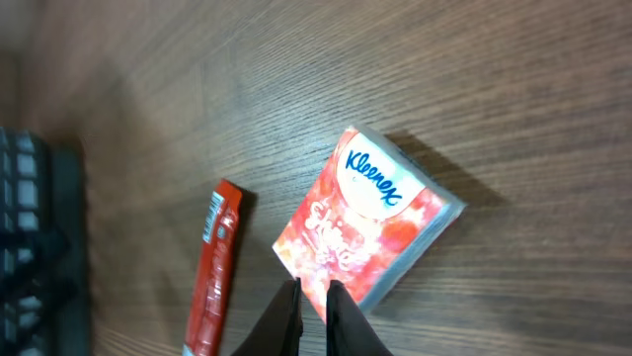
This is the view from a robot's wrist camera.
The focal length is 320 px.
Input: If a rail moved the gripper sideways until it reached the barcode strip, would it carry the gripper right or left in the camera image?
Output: Left
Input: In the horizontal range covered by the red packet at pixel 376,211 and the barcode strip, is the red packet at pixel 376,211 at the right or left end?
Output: Right
